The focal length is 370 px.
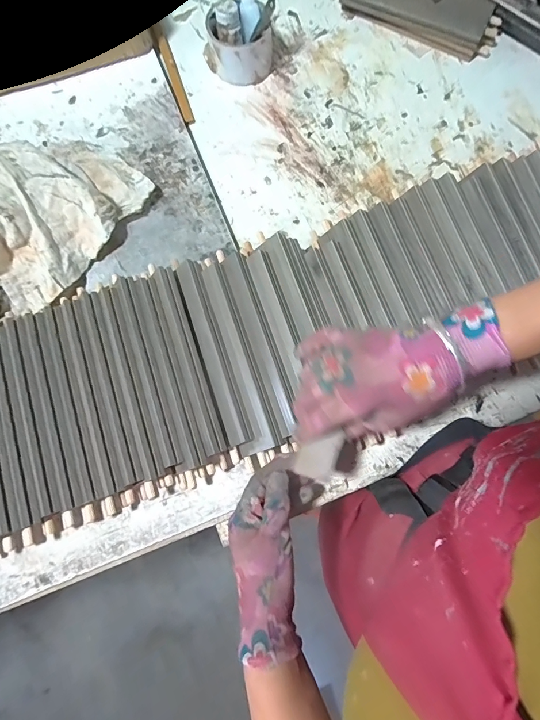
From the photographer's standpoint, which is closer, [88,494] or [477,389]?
[88,494]

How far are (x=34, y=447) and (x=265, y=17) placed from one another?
58.3cm

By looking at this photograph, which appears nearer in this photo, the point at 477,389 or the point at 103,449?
the point at 103,449

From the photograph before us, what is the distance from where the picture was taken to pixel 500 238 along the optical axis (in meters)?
0.40

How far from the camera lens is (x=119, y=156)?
0.48 m

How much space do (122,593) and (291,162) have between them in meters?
1.44

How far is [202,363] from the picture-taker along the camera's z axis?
38.8cm

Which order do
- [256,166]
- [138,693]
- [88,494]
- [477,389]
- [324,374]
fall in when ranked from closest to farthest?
[324,374] < [88,494] < [477,389] < [256,166] < [138,693]

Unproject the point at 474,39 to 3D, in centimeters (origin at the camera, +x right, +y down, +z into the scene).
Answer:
(28.4, -44.5, 49.6)

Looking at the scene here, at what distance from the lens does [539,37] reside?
494 mm

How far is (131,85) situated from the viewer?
1.681ft

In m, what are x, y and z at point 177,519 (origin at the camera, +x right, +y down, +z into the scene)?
(-0.098, 0.170, 0.403)

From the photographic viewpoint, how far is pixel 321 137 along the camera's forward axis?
19.72 inches

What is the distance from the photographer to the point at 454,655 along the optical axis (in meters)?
0.17

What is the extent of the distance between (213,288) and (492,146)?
1.394 feet

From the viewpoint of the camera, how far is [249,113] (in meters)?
0.51

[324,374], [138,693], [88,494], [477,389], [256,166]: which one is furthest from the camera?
[138,693]

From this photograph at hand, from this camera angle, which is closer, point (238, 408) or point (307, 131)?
point (238, 408)

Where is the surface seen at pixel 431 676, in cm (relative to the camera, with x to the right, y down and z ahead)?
(7.6, 15.0, 17.6)

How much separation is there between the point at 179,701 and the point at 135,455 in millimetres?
1389

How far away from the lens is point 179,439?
1.198 feet

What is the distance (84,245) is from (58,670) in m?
1.57

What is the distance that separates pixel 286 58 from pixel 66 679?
1.88 m
